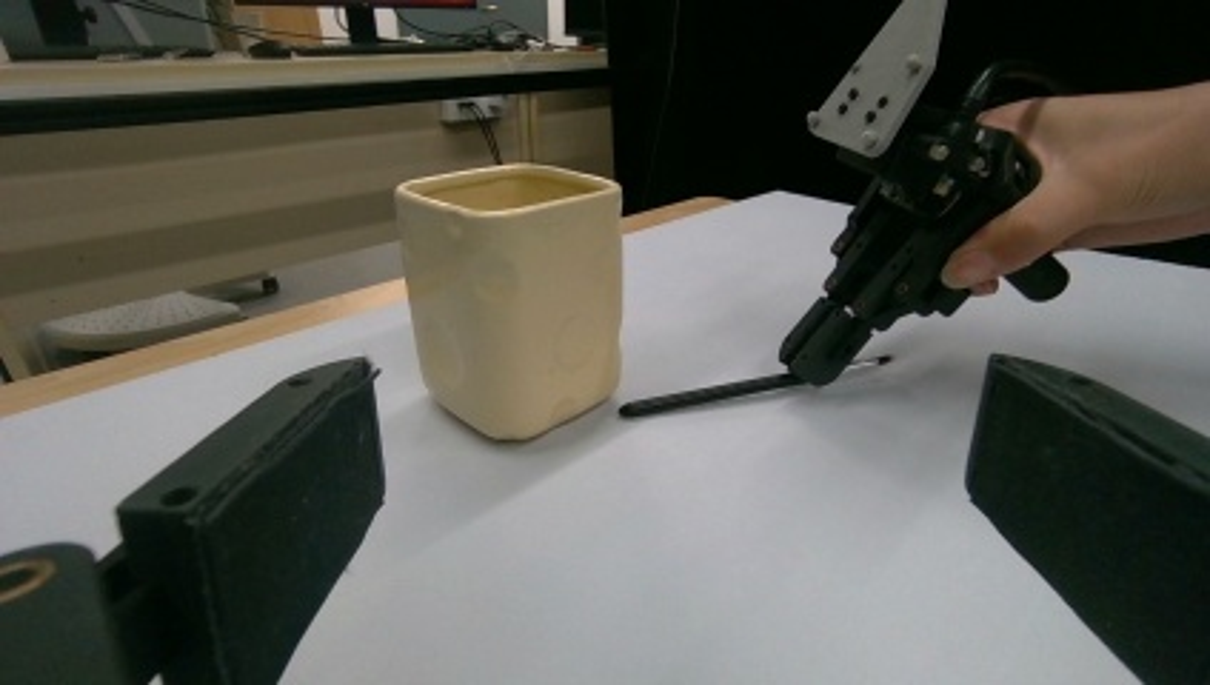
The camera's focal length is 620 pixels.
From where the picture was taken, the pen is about 31.7 centimetres away.
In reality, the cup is 9.7 centimetres wide.
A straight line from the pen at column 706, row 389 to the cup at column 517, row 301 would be 11.8 centimetres long.
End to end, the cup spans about 13.8 centimetres.
